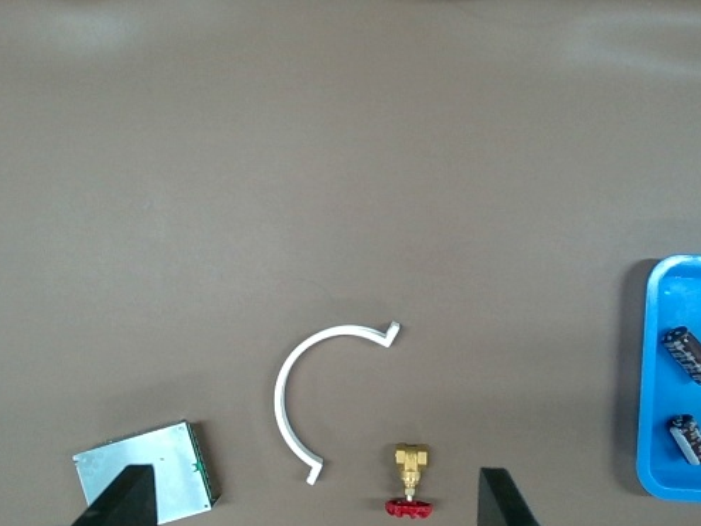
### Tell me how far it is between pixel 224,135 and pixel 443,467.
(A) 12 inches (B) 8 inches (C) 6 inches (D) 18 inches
(D) 18 inches

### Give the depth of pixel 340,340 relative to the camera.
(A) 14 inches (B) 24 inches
(B) 24 inches

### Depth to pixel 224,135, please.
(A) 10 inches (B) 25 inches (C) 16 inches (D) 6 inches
(B) 25 inches

